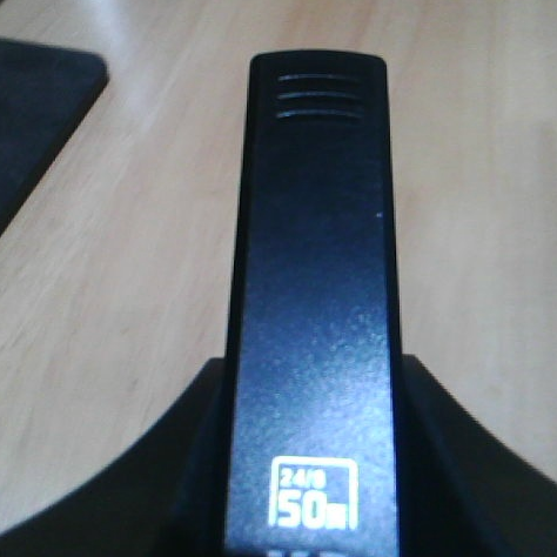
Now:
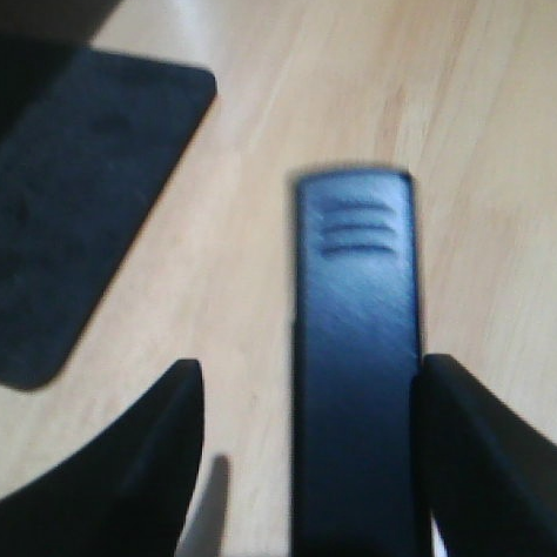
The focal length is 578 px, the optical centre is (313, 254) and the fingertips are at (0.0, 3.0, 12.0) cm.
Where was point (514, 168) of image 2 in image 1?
[414, 149]
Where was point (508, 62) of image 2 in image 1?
[407, 54]
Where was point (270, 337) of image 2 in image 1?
[156, 319]
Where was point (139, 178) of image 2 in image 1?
[15, 159]
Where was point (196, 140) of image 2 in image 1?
[84, 124]
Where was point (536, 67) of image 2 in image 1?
[434, 58]
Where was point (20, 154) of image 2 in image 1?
out of view
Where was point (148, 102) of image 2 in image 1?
[31, 86]
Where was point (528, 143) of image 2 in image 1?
[427, 127]
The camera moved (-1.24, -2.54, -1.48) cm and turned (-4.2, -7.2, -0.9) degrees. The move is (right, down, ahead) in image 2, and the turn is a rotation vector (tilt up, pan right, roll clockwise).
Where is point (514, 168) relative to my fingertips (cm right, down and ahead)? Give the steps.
Same point in image 1: (414, 149)
Lens distortion: small
Corrected for the turn = (414, 149) rotated by (4.2, 7.2, 0.9) degrees = (495, 103)
Shift in y = 103 − 168 = -65 px
Pixels from centre = 103 − 254 = -151 px
Depth = (focal length × move down − pixels from centre × move ahead) ÷ shift = (578 × (-2.54) − (-151) × (-1.48)) ÷ (-65) = (-1468.12 − 223.48) ÷ (-65) = -1691.6 ÷ (-65) = 26.0 cm
Right of the camera = (x − centre x) × depth ÷ focal length = (514 − 313) × 26.0 ÷ 578 = 9.0 cm
Down from the camera = (y − centre y) × depth ÷ focal length = (168 − 254) × 26.0 ÷ 578 = -3.9 cm
Offset = (right, down, depth) − fingertips = (9.0, -3.9, 26.0) − (0.0, 3.0, 12.0) = (9.0, -6.9, 14.0) cm
Between the fingers? no
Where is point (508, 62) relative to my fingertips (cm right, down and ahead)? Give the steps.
Same point in image 1: (407, 54)
Lens distortion: small
Corrected for the turn = (407, 54) rotated by (4.2, 7.2, 0.9) degrees = (491, 1)
Shift in y = 1 − 62 = -61 px
Pixels from centre = 1 − 254 = -253 px
Depth = (focal length × move down − pixels from centre × move ahead) ÷ shift = (578 × (-2.54) − (-253) × (-1.48)) ÷ (-61) = (-1468.12 − 374.44) ÷ (-61) = -1842.56 ÷ (-61) = 30.2 cm
Right of the camera ≈ 10.1 cm
Down from the camera ≈ -9.9 cm
Offset = (right, down, depth) − fingertips = (10.1, -9.9, 30.2) − (0.0, 3.0, 12.0) = (10.1, -12.9, 18.2) cm
Between the fingers? no
